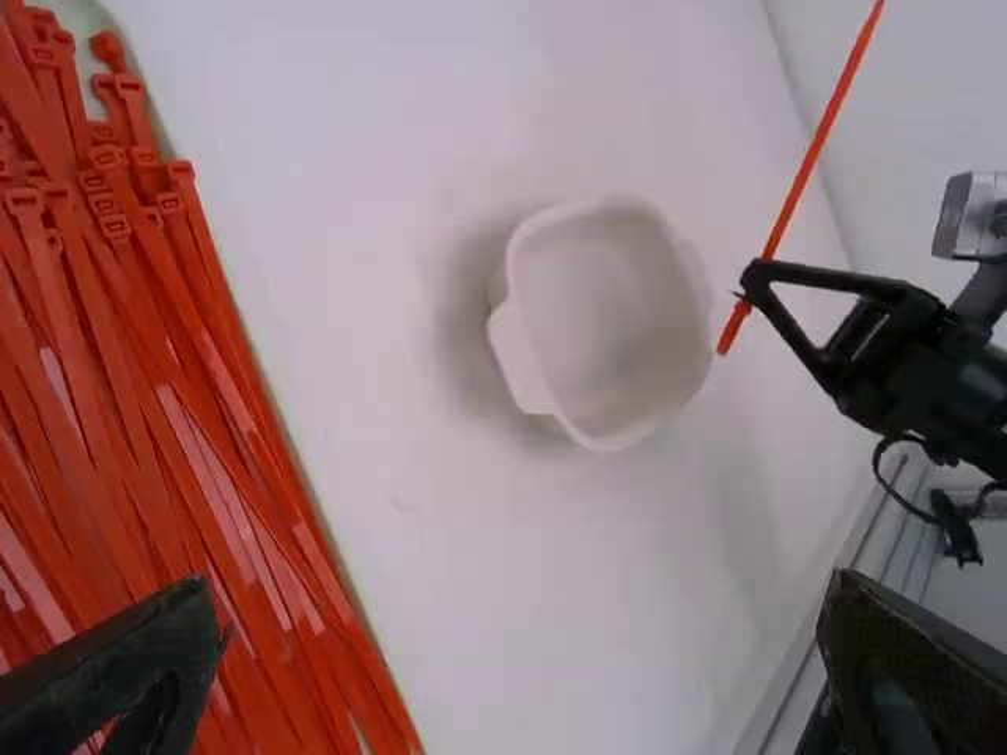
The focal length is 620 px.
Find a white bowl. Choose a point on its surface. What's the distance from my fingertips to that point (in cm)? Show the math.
Where the fingertips would meet: at (520, 606), depth ≈ 9.5 cm
White bowl: at (600, 291), depth ≈ 43.8 cm
Ahead = object depth − fingertip depth = 43.8 − 9.5 = 34.3 cm
Right of the fingertips ≈ 5.9 cm
Down from the fingertips ≈ -10.0 cm
Straight-line distance = √(ahead² + right² + down²) = √(34.3² + 5.9² + (-10.0)²) = 36.2 cm
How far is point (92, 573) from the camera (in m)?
0.20
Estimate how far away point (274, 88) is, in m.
0.29
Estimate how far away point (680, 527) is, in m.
0.45
